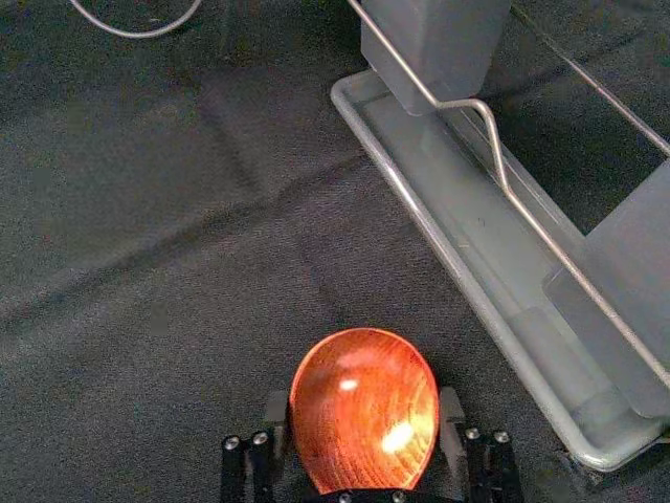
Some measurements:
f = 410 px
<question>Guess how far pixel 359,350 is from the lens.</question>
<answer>166 millimetres from the camera.</answer>
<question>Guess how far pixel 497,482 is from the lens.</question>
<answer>118 millimetres from the camera.</answer>
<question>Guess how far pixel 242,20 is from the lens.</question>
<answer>317 millimetres from the camera.</answer>
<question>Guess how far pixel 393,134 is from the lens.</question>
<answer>246 millimetres from the camera.</answer>
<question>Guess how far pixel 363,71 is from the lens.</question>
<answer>270 millimetres from the camera.</answer>
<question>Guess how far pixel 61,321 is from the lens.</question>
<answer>221 millimetres from the camera.</answer>
